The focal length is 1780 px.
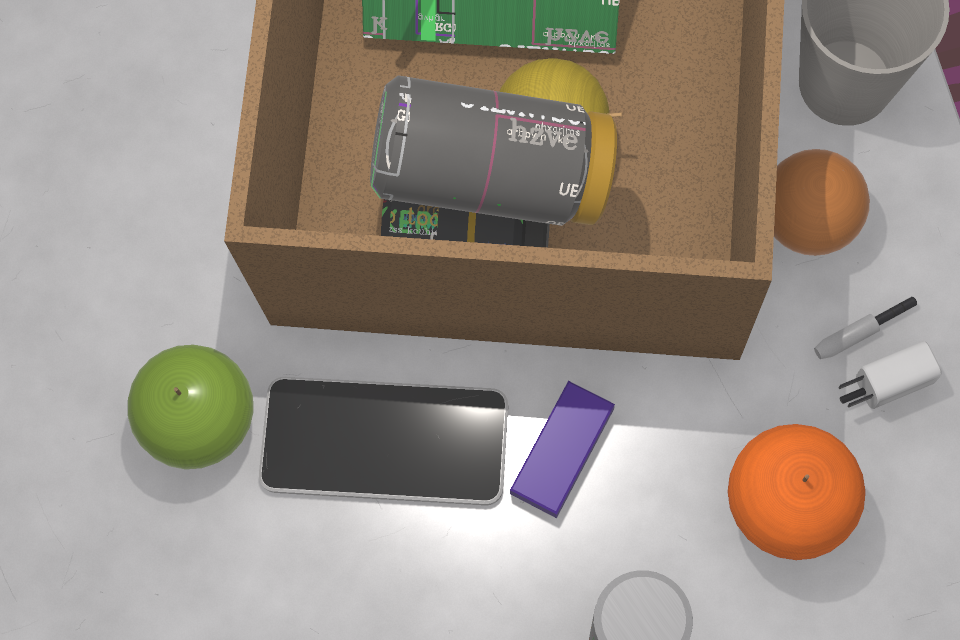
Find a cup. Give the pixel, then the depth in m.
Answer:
(863, 46), 1.179 m

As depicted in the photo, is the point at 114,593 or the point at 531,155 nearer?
the point at 531,155

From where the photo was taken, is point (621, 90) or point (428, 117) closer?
point (428, 117)

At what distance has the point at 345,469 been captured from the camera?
111.0cm

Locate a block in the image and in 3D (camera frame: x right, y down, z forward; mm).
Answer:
[562, 449], at (51, 80, 1099)

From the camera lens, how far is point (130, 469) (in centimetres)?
112.3

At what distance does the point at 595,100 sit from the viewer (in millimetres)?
1093

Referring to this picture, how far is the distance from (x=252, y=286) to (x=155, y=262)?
0.12 m

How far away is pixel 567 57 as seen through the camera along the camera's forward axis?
1.19 m

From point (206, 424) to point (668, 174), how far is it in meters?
0.34

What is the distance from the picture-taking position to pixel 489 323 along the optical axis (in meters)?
1.10

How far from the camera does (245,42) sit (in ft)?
3.94

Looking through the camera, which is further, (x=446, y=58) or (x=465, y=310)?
(x=446, y=58)

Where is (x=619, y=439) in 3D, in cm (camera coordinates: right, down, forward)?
(8.7, 7.5, 111.7)

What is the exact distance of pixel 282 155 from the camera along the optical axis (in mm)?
1090

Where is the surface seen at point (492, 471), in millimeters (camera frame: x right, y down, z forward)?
(8, 94, 1106)

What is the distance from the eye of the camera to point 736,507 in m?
1.05

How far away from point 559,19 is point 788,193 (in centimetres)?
18.9

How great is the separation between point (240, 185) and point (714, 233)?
0.33 m
